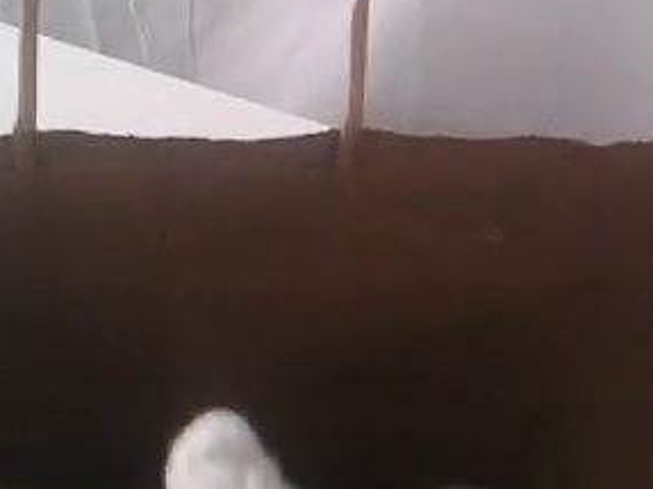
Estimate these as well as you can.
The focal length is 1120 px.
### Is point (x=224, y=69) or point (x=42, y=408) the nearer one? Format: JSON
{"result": "point (x=42, y=408)"}

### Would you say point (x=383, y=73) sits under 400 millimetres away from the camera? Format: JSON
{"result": false}

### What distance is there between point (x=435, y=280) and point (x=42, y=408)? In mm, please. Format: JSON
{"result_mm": 114}

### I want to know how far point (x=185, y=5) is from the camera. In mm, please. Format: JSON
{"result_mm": 763}

